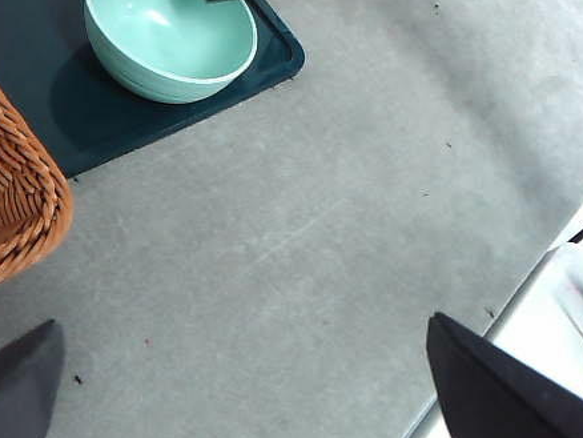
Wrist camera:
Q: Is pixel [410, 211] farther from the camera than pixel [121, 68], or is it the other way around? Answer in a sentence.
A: Comparing how far pixel [410, 211] and pixel [121, 68] are from the camera, the farther is pixel [410, 211].
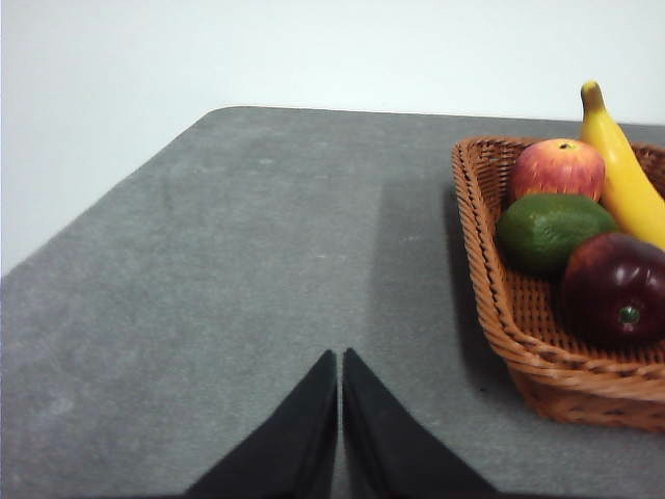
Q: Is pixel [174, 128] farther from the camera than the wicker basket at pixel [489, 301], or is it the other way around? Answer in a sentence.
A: Comparing how far pixel [174, 128] and the wicker basket at pixel [489, 301] are from the camera, the farther is pixel [174, 128].
